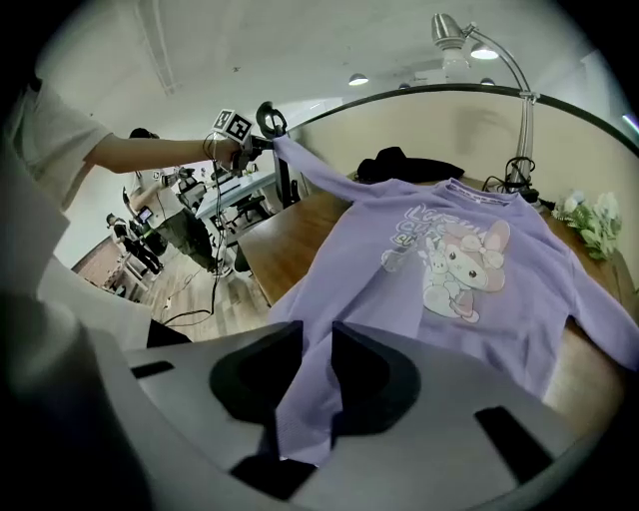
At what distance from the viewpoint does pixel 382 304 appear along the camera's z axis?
0.144 m

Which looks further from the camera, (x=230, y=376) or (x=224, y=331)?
(x=224, y=331)

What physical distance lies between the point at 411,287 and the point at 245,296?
1.422 m

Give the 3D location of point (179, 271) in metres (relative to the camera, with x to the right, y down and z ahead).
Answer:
(-2.381, 0.383, 2.012)

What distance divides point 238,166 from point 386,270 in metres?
0.453

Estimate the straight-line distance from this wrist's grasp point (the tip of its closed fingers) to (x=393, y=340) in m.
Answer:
0.061

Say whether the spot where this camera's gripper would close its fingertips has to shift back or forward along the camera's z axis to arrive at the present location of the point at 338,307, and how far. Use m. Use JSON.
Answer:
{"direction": "forward", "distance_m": 0.054}

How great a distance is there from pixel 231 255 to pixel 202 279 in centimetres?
94.6

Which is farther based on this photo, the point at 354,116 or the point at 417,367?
the point at 354,116

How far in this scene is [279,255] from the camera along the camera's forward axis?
0.285 m

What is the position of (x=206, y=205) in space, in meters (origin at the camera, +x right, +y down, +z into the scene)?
(-0.957, -0.379, 1.079)

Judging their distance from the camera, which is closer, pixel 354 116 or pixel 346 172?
pixel 354 116

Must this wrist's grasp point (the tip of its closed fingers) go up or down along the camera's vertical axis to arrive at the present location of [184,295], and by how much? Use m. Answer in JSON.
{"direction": "down", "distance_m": 0.557}

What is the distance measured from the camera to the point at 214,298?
1.361 metres

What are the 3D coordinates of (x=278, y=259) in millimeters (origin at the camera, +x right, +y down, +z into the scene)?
(-76, 20, 277)

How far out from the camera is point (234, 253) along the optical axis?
1.199 metres

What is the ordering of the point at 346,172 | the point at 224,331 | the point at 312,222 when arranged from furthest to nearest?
1. the point at 224,331
2. the point at 346,172
3. the point at 312,222

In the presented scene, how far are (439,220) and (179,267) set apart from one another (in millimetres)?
3315

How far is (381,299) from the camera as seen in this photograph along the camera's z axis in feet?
0.488

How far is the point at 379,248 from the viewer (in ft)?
0.670

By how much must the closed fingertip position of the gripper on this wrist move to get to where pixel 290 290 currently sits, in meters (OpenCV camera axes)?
(-0.033, 0.004, 0.096)

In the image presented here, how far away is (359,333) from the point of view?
0.079 metres

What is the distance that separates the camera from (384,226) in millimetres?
237

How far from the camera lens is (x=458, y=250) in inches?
6.53

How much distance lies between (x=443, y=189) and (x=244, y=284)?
1.585 m

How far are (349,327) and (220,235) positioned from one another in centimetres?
133.9

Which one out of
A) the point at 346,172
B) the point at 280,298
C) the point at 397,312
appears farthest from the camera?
the point at 346,172
